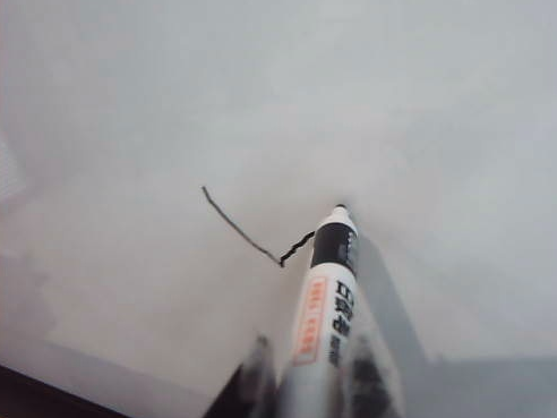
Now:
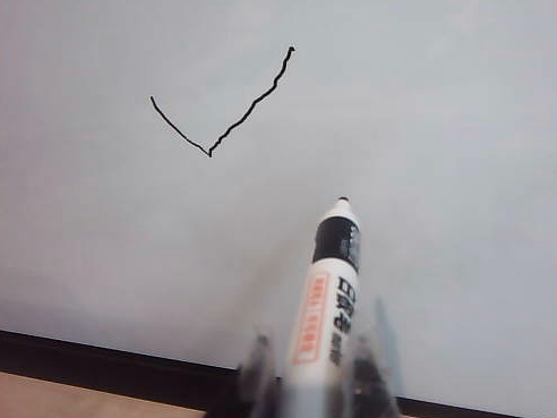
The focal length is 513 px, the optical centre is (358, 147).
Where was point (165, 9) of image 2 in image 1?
[212, 81]
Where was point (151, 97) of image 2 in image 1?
[203, 188]
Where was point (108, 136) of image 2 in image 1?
[158, 228]
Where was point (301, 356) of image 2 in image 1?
moved
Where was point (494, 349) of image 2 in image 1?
out of view
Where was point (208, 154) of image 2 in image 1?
[280, 264]
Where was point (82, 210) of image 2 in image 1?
[139, 301]
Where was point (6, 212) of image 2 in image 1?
[63, 291]
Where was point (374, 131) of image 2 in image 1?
[527, 270]
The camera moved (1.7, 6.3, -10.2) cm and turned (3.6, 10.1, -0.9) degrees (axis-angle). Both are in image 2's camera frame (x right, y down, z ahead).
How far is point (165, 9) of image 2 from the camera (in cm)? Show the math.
In image 1: (212, 81)
Lens distortion: small
Corrected for the turn = (212, 81) rotated by (-3.6, -10.1, 0.9) degrees = (110, 107)
Disparity in y = 107 - 9 = 98 px
Pixels from centre = 107 - 147 = -40 px
Depth = (focal length * move down - pixels from centre * move ahead) / disparity = (513 * 6.3 - (-40) * (-10.2)) / 98 = (3231.9 - 408) / 98 = 2823.9 / 98 = 28.8 cm
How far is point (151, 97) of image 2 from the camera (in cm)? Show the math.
In image 1: (203, 188)
Lens distortion: small
Corrected for the turn = (203, 188) rotated by (-3.6, -10.1, 0.9) degrees = (95, 222)
Disparity in y = 222 - 97 = 125 px
Pixels from centre = 222 - 147 = 75 px
Depth = (focal length * move down - pixels from centre * move ahead) / disparity = (513 * 6.3 - 75 * (-10.2)) / 125 = (3231.9 - (-765)) / 125 = 3996.9 / 125 = 32.0 cm
